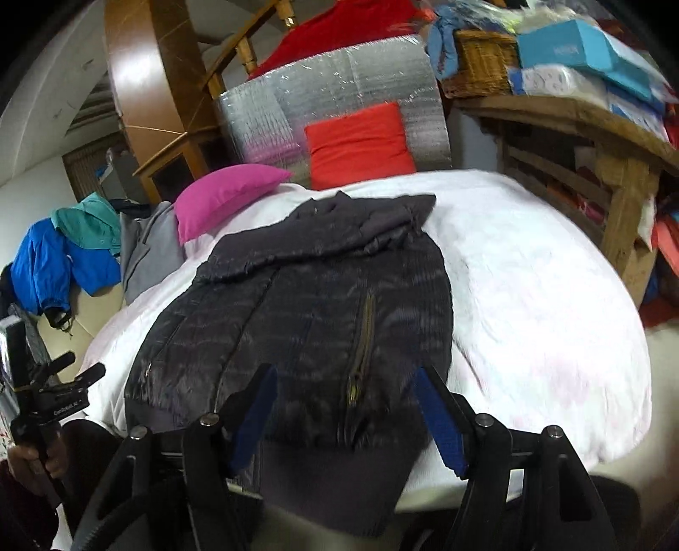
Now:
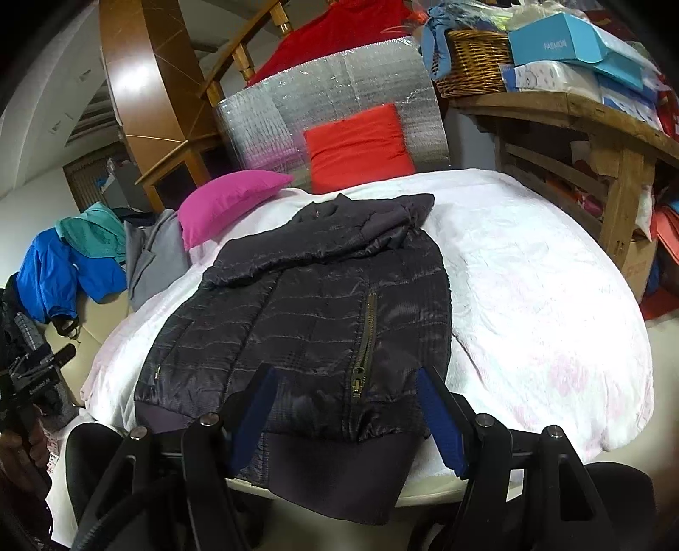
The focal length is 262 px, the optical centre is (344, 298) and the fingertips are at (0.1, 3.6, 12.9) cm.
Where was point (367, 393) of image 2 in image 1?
[364, 400]
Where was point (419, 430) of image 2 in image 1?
[417, 441]
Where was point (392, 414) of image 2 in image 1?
[390, 424]
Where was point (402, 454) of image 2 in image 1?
[400, 465]
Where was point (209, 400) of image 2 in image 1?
[200, 401]
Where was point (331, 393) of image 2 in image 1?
[326, 400]
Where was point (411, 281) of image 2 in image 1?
[412, 284]
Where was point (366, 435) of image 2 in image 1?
[361, 444]
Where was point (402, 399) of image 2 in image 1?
[400, 409]
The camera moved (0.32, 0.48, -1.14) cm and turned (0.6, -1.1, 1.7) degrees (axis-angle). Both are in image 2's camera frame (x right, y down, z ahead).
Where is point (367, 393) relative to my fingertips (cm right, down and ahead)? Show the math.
Same point in image 1: (364, 400)
Lens distortion: too large to triangulate
Depth by eye: about 22.4 cm
Right of the camera: about 2.1 cm
Down from the camera: about 8.5 cm
Offset = (right, down, depth) - fingertips = (2.1, 8.5, 22.4) - (0.1, 3.6, 12.9) = (2.0, 4.9, 9.5) cm
Between the fingers? no
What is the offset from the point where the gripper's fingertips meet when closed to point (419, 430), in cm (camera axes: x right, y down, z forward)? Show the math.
Same point in image 1: (417, 441)
Lens distortion: too large to triangulate
Depth by eye: about 17.8 cm
Right of the camera: about 5.8 cm
Down from the camera: about 10.2 cm
Offset = (right, down, depth) - fingertips = (5.8, 10.2, 17.8) - (0.1, 3.6, 12.9) = (5.7, 6.6, 4.9) cm
Between the fingers? no
